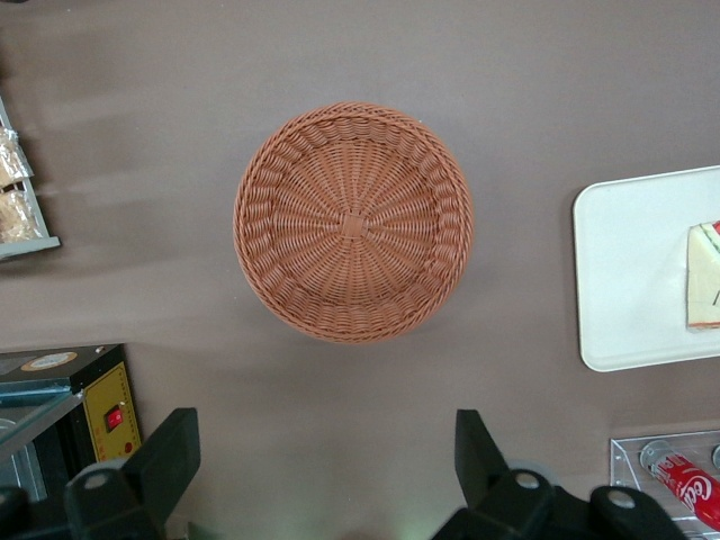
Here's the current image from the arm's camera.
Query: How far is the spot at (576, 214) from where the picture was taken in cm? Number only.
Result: 57.7
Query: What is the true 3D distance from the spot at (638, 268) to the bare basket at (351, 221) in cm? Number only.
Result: 39.8
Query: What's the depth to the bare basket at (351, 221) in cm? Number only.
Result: 57.1
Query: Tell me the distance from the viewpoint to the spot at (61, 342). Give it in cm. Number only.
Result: 62.2
